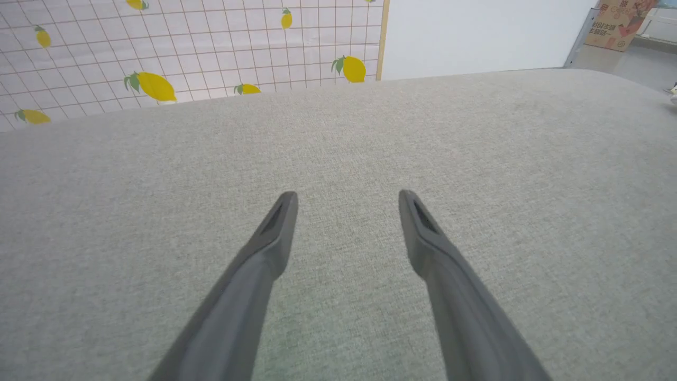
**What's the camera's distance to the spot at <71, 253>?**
Close to 5.8 in.

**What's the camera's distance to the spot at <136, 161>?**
Close to 8.3 in.

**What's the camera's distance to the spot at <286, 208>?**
Close to 3.8 in.

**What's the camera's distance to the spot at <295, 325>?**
Close to 4.8 in.

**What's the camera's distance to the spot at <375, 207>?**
Close to 6.8 in.

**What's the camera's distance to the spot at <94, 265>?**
Close to 5.6 in.

